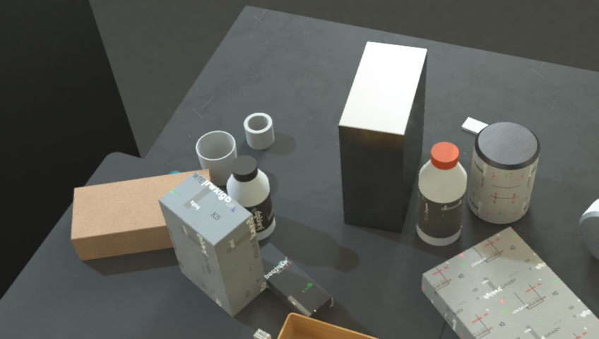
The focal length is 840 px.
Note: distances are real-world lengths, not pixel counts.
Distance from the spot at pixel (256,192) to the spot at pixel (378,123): 6.7 inches
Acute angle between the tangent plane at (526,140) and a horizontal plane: 0°
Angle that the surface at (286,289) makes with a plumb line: 89°
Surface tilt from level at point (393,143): 90°
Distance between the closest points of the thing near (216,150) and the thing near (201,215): 3.6 inches
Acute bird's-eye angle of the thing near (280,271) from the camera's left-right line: 47°
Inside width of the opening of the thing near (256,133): 1.1 inches
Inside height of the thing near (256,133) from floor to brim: 1.0 inches
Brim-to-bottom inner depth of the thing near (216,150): 2.0 inches
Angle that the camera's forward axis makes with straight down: 41°
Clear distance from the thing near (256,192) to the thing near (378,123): 3.4 inches
